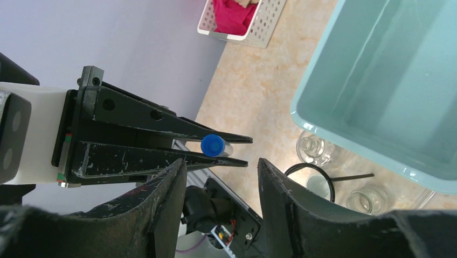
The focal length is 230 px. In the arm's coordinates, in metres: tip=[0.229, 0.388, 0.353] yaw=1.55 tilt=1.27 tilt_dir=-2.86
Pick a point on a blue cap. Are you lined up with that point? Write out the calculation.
Blue cap: at (213, 145)
Spot straight below the gripper: (362, 184)
Gap right in the picture ≈ -0.009 m
Gap up in the picture ≈ 0.013 m
Picture right, in the arm's axes = (cos(yaw), sin(yaw)) = (cos(1.55), sin(1.55)) = (0.021, 1.000)
Picture up, in the arm's axes = (-sin(yaw), cos(yaw)) = (-1.000, 0.021)
Move = gap right * picture right + gap up * picture up = -0.009 * (0.021, 1.000) + 0.013 * (-1.000, 0.021) = (-0.013, -0.009) m
Target = tip + move = (0.229, 0.388) + (-0.013, -0.009) = (0.216, 0.379) m
Length of the move = sqrt((-0.013)^2 + (-0.009)^2) = 0.016 m
Lined up (within 0.02 m)? 0.016 < 0.02, so yes
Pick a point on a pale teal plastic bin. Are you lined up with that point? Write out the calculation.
Pale teal plastic bin: at (375, 100)
Spot straight below the gripper: (362, 184)
Gap right in the picture ≈ 0.042 m
Gap up in the picture ≈ 0.136 m
Picture right, in the arm's axes = (cos(yaw), sin(yaw)) = (cos(1.55), sin(1.55)) = (0.021, 1.000)
Picture up, in the arm's axes = (-sin(yaw), cos(yaw)) = (-1.000, 0.021)
Move = gap right * picture right + gap up * picture up = 0.042 * (0.021, 1.000) + 0.136 * (-1.000, 0.021) = (-0.135, 0.045) m
Target = tip + move = (0.229, 0.388) + (-0.135, 0.045) = (0.094, 0.433) m
Length of the move = sqrt((-0.135)^2 + 0.045^2) = 0.142 m
Lined up (within 0.02 m)? 0.142 >= 0.02, so no
